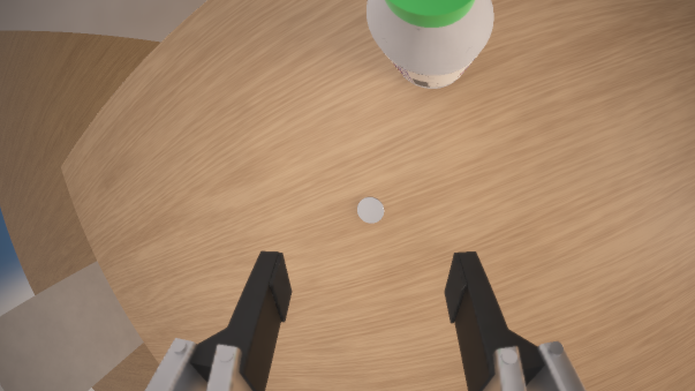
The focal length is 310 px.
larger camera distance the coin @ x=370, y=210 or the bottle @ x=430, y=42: coin
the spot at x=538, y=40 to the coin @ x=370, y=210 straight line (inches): 6.8
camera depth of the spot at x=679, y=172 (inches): 6.0
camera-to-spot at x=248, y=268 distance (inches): 10.9
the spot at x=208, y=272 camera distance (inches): 11.6
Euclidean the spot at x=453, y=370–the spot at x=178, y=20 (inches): 33.4
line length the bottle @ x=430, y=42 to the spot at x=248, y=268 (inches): 9.8
